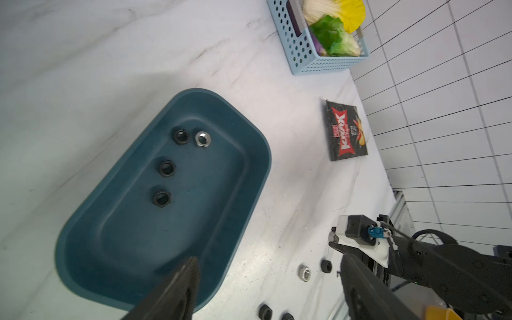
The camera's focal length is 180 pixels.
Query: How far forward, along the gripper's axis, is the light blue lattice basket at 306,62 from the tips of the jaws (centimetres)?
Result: 39.9 centimetres or so.
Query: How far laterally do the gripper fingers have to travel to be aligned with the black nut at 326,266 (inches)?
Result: Should be 5.3 inches to the right.
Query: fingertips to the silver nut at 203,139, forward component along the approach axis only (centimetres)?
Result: 21.5 centimetres.
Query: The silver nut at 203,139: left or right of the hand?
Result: Left, as far as I can tell.
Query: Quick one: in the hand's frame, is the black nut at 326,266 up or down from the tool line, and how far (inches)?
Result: The gripper's vertical error to the black nut at 326,266, expressed in its own frame, is 11.1 inches down.
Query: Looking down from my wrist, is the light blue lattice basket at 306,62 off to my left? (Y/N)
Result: N
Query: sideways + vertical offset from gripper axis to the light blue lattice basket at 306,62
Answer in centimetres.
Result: You'd move 9.7 centimetres to the right and 9.1 centimetres up.
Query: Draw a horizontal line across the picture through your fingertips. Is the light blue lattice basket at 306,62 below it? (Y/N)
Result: N.
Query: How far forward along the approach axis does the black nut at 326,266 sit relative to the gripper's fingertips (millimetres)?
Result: Still 192 millimetres.
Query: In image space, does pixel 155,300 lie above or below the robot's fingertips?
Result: Pixel 155,300 appears below the robot's fingertips in the image.
